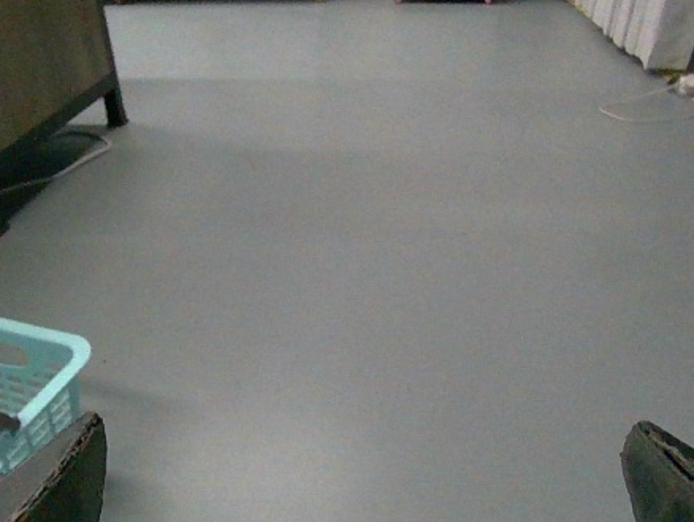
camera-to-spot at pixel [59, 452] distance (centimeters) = 8.2
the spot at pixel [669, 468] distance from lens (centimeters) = 8.9
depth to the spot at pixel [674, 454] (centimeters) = 9.0
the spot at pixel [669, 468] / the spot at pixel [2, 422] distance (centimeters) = 59.6
